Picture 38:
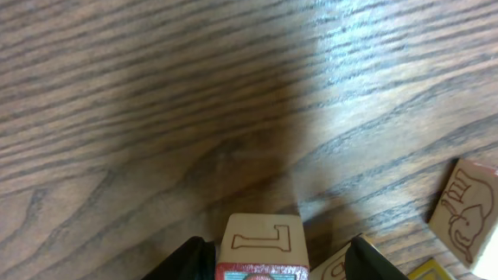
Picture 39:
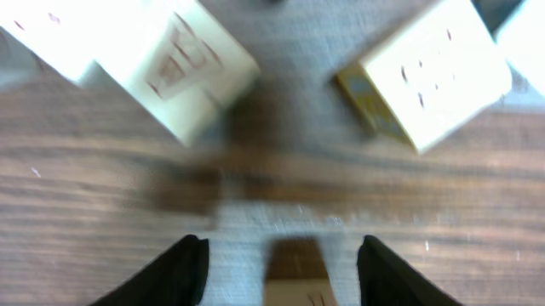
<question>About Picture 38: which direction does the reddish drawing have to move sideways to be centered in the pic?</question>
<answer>Left</answer>
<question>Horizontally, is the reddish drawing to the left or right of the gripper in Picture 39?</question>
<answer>Left</answer>
